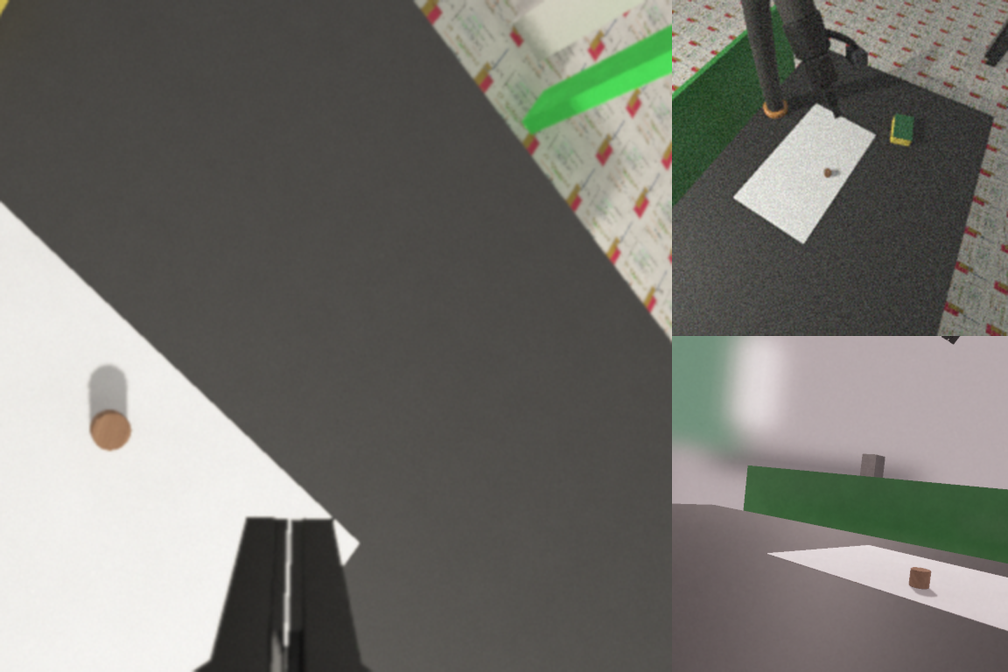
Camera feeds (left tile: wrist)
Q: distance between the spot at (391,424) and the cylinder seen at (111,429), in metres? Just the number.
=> 0.253
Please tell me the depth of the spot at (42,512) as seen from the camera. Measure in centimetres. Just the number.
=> 36.6
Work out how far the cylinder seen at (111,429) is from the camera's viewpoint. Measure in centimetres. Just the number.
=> 36.9
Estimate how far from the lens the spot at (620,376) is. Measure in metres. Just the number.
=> 0.671
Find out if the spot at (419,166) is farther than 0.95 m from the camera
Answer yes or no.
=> no
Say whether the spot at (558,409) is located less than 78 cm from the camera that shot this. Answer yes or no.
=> yes
